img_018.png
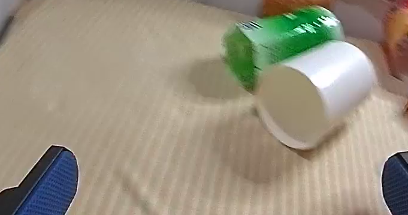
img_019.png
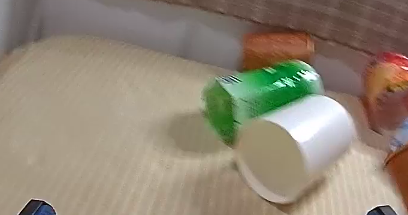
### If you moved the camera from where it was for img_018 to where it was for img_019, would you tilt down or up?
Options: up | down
up

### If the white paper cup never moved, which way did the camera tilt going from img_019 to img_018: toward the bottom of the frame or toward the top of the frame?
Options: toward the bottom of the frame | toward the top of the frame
toward the bottom of the frame

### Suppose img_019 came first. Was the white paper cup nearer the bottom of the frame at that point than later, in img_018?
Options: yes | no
yes

